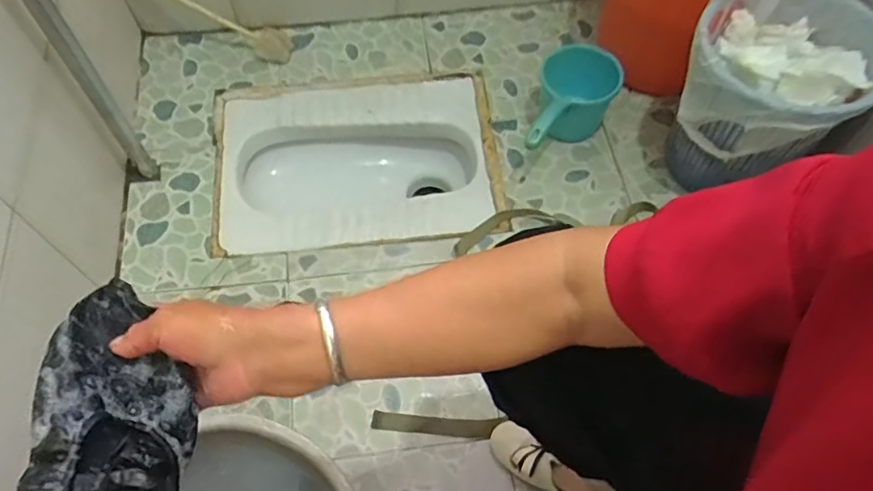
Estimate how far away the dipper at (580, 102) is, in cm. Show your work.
Endpoints: (575, 43), (575, 143)
True size ≈ 17.2 cm
Size in the image = 143 - 43 = 100 px
Focal length ≈ 560 px
Depth = focal length × true size / size in the image = 560 × 17.2 / 100 = 96.3 cm
